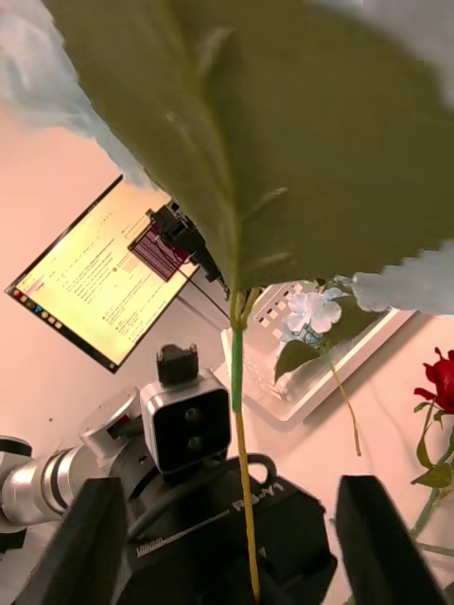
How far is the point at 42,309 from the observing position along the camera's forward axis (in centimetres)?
177.5

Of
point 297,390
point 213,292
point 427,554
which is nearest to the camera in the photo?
point 427,554

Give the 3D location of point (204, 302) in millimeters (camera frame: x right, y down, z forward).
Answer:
(-113, -12, 2431)

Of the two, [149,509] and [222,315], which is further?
[222,315]

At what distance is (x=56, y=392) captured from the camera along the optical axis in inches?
98.84

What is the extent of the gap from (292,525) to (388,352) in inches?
16.46

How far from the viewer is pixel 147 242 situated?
2.003m

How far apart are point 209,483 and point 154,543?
3.9cm

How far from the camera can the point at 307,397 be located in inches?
21.93

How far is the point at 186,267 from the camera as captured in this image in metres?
2.071

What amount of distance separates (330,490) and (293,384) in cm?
22.0

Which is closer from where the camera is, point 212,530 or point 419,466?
point 212,530

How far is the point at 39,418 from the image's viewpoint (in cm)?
255.6

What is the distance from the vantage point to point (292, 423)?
0.564m

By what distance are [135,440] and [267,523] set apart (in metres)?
0.142

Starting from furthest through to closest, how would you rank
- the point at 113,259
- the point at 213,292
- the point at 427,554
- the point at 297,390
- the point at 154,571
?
1. the point at 213,292
2. the point at 113,259
3. the point at 297,390
4. the point at 427,554
5. the point at 154,571

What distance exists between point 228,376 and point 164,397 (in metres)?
0.758

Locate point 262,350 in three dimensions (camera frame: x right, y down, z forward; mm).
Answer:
(86, 100, 799)

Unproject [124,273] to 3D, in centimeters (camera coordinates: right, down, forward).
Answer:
(-50.9, -15.7, 193.9)

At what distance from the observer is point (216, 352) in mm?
2542

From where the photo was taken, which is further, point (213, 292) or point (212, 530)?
point (213, 292)

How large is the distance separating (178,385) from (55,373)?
2.545 m

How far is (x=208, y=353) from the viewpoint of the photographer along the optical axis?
2.537 meters
